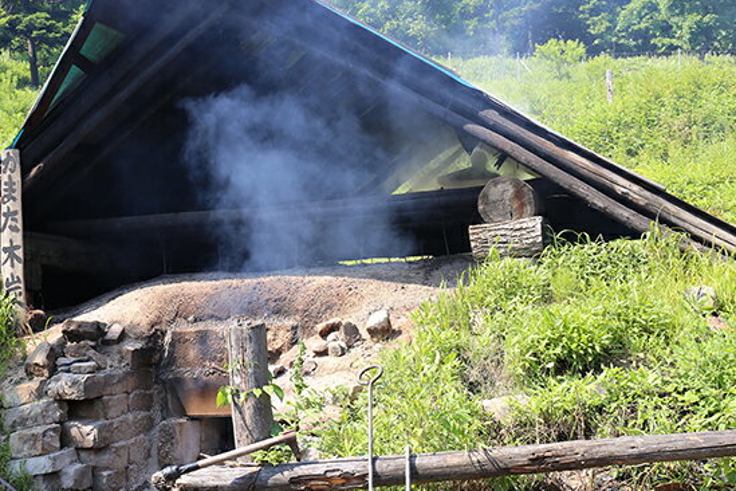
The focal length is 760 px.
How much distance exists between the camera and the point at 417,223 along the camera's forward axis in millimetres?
7464

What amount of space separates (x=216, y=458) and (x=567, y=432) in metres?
1.91

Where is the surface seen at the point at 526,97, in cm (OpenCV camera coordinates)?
(465, -437, 2249)

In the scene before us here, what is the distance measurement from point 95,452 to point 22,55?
30.5 meters

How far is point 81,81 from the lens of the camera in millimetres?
6952

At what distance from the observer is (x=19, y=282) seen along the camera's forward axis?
6.54 meters

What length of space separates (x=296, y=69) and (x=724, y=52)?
31.7 m

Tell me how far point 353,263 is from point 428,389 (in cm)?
328

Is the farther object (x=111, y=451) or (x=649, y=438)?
(x=111, y=451)

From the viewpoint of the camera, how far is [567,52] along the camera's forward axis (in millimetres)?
26308

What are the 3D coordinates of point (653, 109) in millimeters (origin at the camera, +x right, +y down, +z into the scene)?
(6359, -3044, 17184)

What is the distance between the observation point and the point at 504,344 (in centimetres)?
484

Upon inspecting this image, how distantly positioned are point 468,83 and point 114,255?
4453 millimetres

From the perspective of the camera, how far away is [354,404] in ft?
15.2

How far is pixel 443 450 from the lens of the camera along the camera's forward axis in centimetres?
404

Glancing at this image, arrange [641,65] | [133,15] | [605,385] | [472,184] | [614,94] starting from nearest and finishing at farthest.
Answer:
[605,385]
[133,15]
[472,184]
[614,94]
[641,65]

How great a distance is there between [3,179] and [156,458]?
9.22 feet

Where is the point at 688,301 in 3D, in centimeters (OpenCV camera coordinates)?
(203, 35, 496)

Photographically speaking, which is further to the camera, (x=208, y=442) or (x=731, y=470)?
(x=208, y=442)

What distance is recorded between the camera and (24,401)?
5623 millimetres

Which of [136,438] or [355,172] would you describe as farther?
[355,172]

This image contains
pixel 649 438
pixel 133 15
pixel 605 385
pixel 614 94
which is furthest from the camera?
pixel 614 94

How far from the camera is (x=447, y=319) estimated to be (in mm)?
5284
